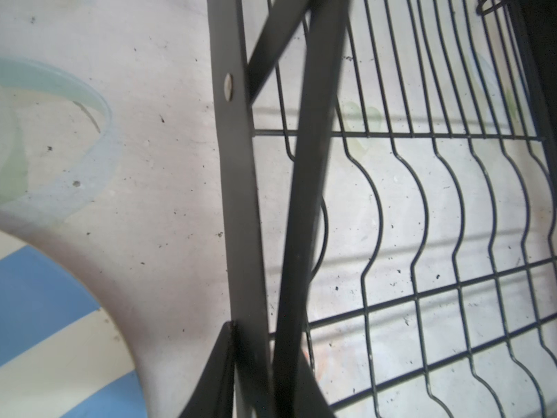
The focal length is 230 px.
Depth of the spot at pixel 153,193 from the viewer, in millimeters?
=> 115 mm.
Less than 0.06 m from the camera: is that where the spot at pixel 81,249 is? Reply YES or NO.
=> NO.
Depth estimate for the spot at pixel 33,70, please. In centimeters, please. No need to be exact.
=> 10 cm.
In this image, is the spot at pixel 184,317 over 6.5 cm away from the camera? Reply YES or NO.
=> YES.
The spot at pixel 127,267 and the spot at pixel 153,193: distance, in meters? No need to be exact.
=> 0.04 m.
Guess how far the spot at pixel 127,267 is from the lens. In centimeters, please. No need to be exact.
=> 11 cm.
